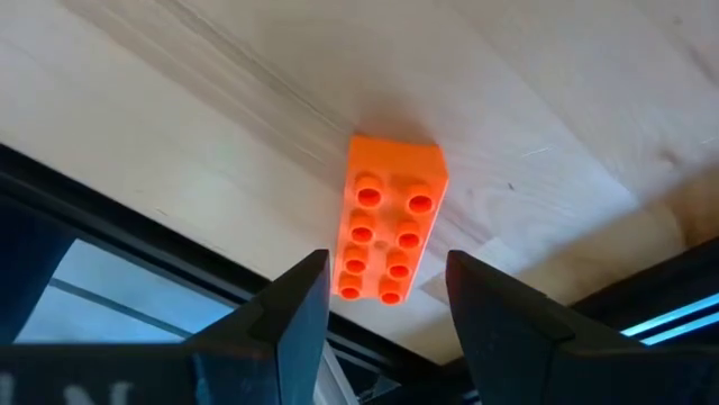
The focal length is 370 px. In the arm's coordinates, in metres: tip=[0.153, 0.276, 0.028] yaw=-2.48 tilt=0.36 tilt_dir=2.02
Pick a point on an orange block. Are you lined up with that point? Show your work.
Orange block: pixel (396, 183)
Where the gripper would land: (396, 206)
Gap right in the image ≈ -0.001 m
Gap up in the image ≈ 0.008 m
Image right, in the arm's axes = (cos(yaw), sin(yaw)) = (cos(-2.48), sin(-2.48)) = (-0.789, -0.614)
Image up, in the arm's axes = (-sin(yaw), cos(yaw)) = (0.614, -0.789)
Move = gap right × image right + gap up × image up = -0.001 × (-0.789, -0.614) + 0.008 × (0.614, -0.789) = (0.006, -0.006) m
Target = tip + move = (0.153, 0.276) + (0.006, -0.006) = (0.159, 0.270) m
Length of the move = √(0.006² + (-0.006)²) = 0.008 m
Lined up (within 0.02 m)? 0.008 < 0.02, so yes
